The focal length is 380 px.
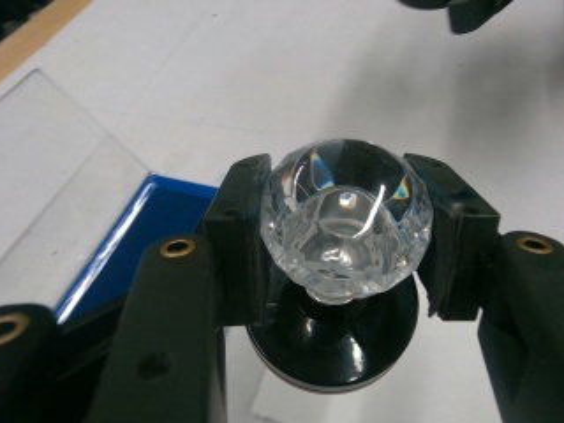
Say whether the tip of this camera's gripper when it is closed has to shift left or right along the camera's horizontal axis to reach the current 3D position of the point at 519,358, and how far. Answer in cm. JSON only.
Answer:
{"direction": "right", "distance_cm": 2.6}

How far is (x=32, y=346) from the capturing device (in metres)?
0.058

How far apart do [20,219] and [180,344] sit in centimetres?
23.2

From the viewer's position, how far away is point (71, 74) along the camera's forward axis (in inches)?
14.98

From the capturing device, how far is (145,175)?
11.29 inches

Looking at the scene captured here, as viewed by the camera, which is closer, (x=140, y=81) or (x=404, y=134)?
(x=404, y=134)

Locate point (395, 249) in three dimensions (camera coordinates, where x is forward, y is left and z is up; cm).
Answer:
(8.3, -2.5, -0.8)

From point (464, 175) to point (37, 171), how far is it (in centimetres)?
25.6

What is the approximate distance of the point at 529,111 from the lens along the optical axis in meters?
0.262

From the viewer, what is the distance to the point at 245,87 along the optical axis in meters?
0.329

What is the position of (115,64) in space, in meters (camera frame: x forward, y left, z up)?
(0.380, 0.158, 0.141)

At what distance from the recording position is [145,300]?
0.065 m

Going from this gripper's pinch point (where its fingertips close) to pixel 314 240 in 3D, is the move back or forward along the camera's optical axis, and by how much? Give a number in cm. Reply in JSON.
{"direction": "back", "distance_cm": 2.2}

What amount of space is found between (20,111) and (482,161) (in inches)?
10.66

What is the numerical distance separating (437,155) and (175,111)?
0.693ft

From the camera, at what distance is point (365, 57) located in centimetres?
32.7

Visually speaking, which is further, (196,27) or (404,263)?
(196,27)

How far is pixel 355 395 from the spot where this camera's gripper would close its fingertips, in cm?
11.9

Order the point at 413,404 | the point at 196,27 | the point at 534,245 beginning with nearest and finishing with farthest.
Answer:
the point at 534,245, the point at 413,404, the point at 196,27

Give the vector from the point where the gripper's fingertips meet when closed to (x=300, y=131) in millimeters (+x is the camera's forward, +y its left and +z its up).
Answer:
(181, 0, 56)

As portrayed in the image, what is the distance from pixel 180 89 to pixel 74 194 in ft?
0.408

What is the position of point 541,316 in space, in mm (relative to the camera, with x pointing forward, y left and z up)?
(55, -40, -16)

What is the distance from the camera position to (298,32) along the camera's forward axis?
36.4 cm

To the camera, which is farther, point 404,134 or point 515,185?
point 404,134

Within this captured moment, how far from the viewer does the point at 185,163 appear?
28.7 centimetres

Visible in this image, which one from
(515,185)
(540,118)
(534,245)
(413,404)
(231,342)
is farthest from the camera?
(540,118)

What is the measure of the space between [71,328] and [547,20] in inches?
16.38
